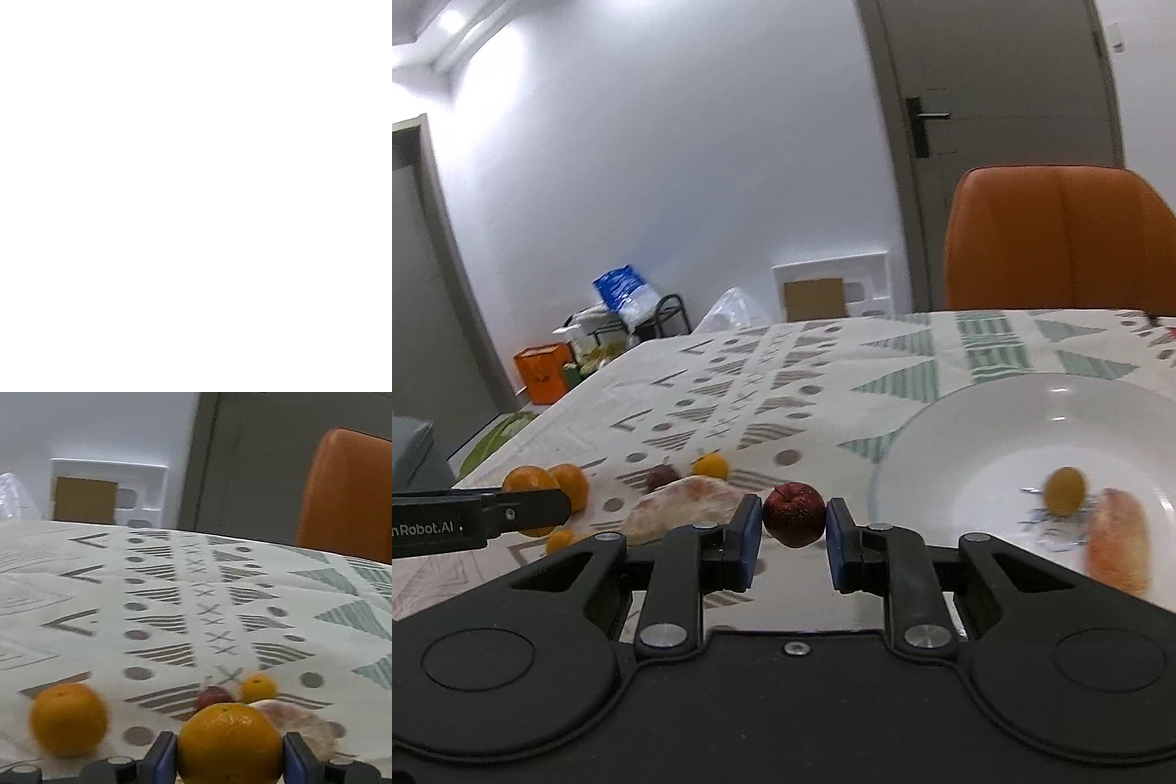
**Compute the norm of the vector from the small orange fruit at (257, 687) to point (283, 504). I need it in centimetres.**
My estimate is 160.3 cm.

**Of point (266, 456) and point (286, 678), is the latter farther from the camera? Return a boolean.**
False

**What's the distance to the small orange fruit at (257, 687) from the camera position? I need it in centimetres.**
27.2 cm, roughly.

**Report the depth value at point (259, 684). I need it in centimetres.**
Maybe 27.4 cm.

